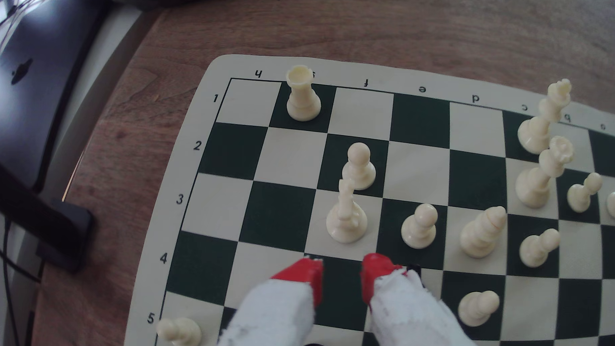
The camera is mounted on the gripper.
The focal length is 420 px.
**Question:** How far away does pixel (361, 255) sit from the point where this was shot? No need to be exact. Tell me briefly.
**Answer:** Roughly 212 mm.

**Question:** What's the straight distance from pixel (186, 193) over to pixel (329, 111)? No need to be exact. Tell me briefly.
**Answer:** Approximately 101 mm.

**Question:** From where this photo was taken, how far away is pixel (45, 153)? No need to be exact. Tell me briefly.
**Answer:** Somewhere near 269 mm.

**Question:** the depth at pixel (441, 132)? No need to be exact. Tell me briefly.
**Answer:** The depth is 240 mm.

